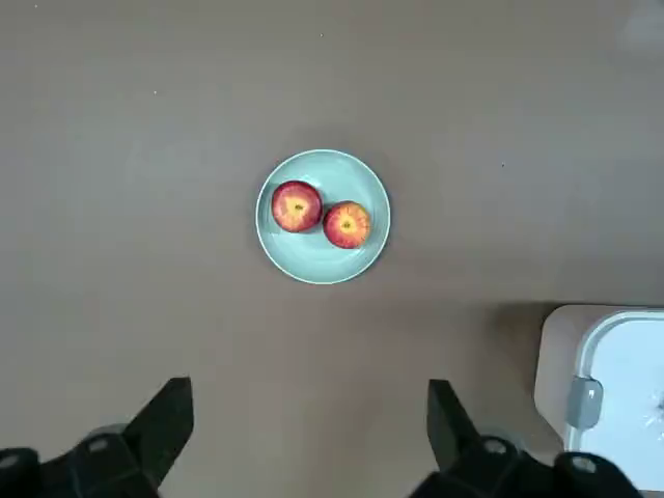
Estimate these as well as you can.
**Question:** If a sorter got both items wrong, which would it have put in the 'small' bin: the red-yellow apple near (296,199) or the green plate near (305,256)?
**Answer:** The green plate.

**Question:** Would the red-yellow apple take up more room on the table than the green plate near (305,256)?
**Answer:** No.

